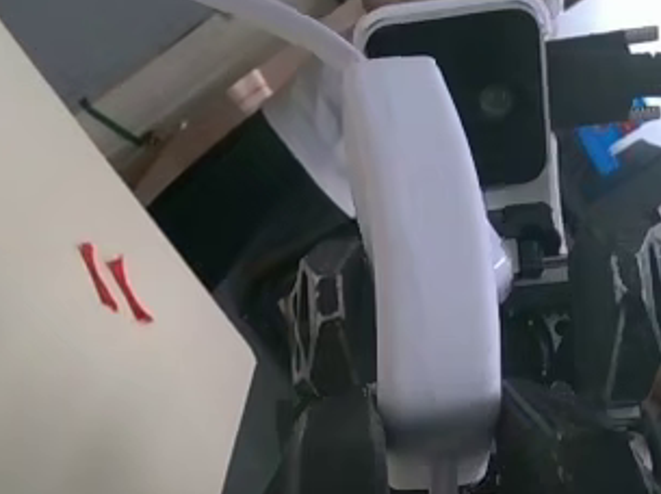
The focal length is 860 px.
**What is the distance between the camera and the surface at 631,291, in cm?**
Somewhere near 15.7 cm.

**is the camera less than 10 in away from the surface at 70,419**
No.

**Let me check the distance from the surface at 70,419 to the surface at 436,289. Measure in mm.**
Close to 321 mm.

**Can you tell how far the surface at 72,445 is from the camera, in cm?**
Maybe 36.8 cm.

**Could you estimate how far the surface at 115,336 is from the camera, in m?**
That's 0.478 m.

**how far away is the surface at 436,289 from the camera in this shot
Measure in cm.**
Around 9.4 cm.

